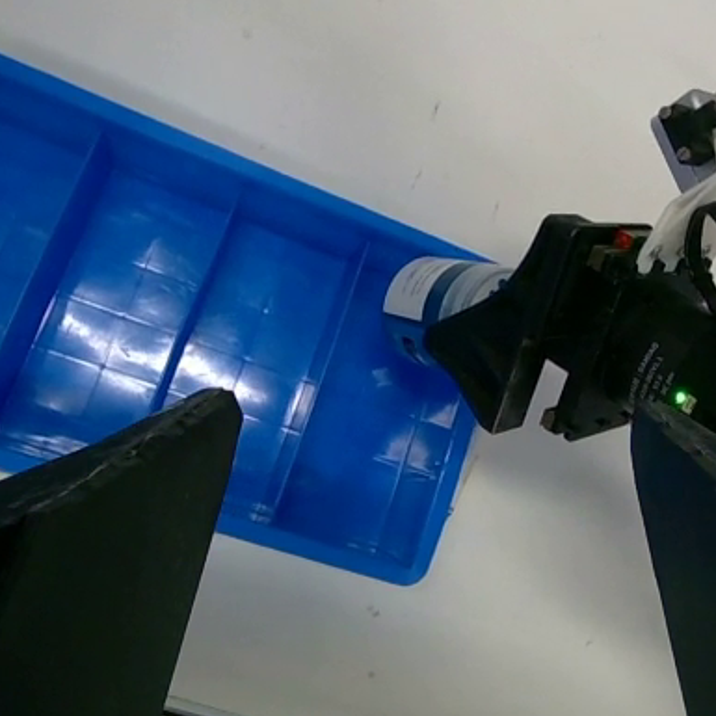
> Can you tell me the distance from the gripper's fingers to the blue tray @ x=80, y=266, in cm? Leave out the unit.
38.0
